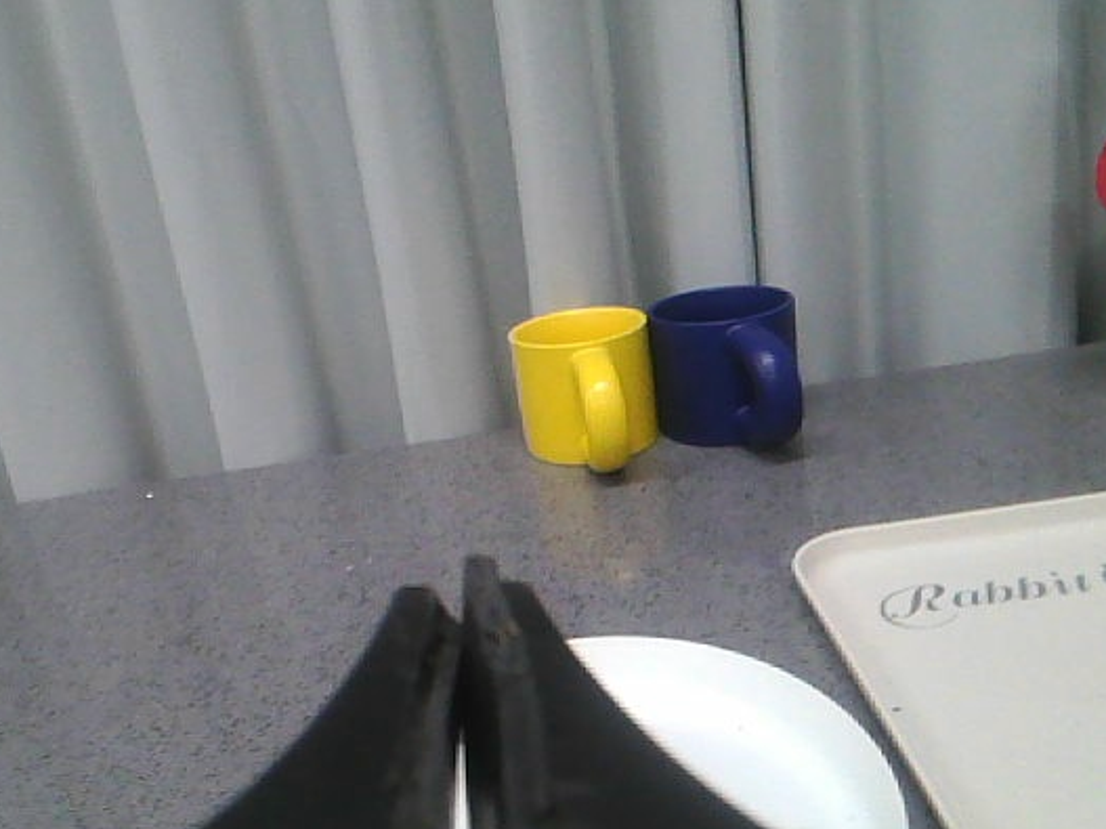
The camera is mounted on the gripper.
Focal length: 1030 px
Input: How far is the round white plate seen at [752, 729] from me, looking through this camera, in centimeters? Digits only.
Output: 37.3
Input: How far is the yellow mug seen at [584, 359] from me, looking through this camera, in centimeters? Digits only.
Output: 61.2
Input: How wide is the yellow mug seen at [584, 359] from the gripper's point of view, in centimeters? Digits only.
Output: 8.3
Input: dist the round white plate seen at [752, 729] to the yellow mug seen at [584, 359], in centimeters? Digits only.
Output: 28.2
